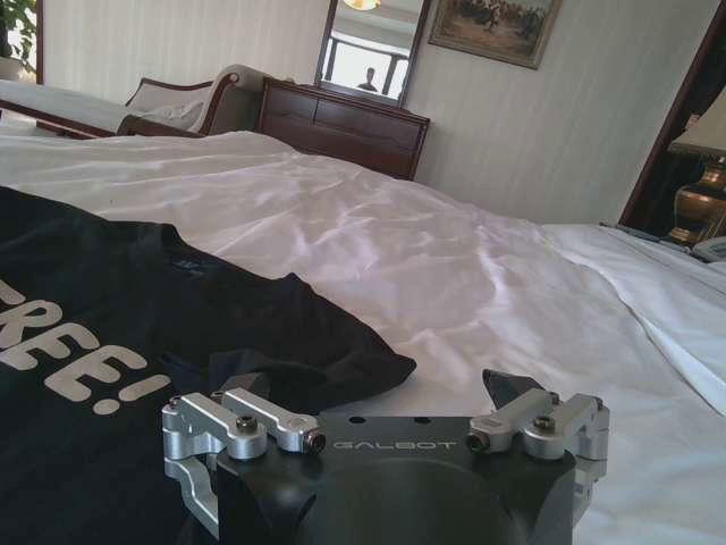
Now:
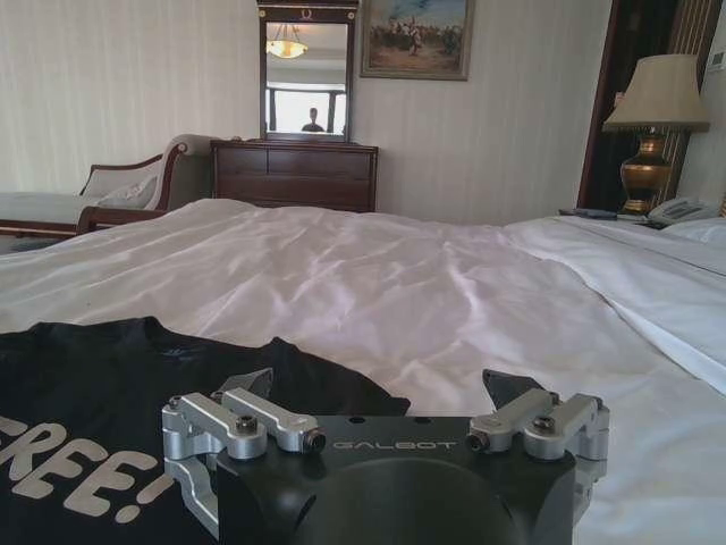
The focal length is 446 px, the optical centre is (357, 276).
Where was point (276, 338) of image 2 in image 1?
[291, 274]
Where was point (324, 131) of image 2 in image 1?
[379, 92]
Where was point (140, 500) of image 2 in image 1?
[122, 396]
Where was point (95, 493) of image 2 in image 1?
[79, 379]
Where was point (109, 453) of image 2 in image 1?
[100, 344]
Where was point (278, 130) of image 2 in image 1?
[333, 81]
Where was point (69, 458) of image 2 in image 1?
[60, 339]
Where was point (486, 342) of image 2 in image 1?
[505, 328]
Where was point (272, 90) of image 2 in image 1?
[335, 41]
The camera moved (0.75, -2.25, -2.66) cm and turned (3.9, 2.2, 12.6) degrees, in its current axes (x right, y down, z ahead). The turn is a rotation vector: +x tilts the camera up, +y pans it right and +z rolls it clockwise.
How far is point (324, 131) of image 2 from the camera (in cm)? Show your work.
Same point in image 1: (379, 92)
Lens distortion: small
Without the rotation = (379, 92) rotated by (-3.9, -2.2, -12.6) degrees = (325, 128)
Shift in y = 128 - 131 = -3 px, too small to triangulate
Estimated depth ~ 334.3 cm
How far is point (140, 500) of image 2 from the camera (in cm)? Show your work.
Same point in image 1: (122, 396)
Lens distortion: small
Without the rotation = (122, 396) rotated by (-3.9, -2.2, -12.6) degrees = (131, 485)
Shift in y = 485 - 500 = -15 px
Pixels from centre = 485 - 276 = 209 px
Depth = (focal length * move down - pixels from centre * move ahead) / shift = (446 * (-2.25) - 209 * (-2.66)) / (-15) = (-1003.5 - (-555.94)) / (-15) = -447.56 / (-15) = 29.8 cm
